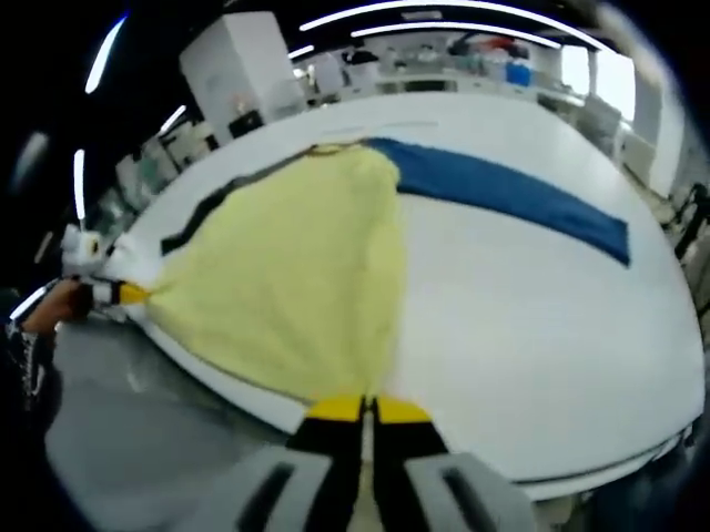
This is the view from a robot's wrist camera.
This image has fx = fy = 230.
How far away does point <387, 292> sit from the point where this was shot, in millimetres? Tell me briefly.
Somewhere near 163 millimeters.

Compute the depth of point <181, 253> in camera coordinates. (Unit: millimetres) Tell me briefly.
Depth: 310 millimeters.

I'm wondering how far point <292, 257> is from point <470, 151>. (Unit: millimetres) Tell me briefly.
~311 millimeters

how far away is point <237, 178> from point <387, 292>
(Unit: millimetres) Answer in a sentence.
I'd say 450 millimeters.

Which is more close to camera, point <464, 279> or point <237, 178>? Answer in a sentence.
Point <464, 279> is nearer.

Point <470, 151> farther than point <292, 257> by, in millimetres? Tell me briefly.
85 millimeters behind.

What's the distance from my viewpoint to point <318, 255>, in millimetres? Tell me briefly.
Roughly 199 millimeters from the viewpoint.

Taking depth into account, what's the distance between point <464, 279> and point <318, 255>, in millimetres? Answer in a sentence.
It's about 122 millimeters.

